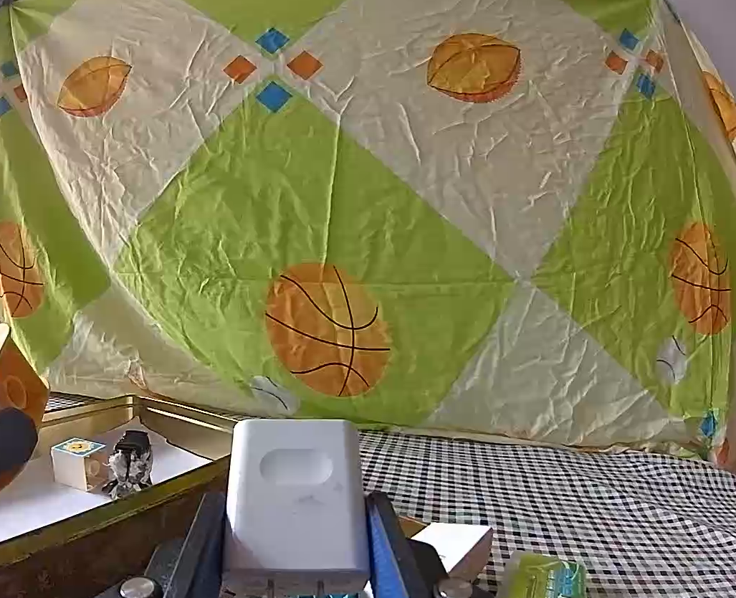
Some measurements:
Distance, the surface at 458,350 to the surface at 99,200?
534 mm.
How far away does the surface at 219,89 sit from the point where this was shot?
546 mm.
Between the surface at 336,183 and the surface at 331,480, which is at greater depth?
The surface at 336,183.
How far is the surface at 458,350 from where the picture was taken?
528 mm.
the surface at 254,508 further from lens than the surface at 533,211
No.
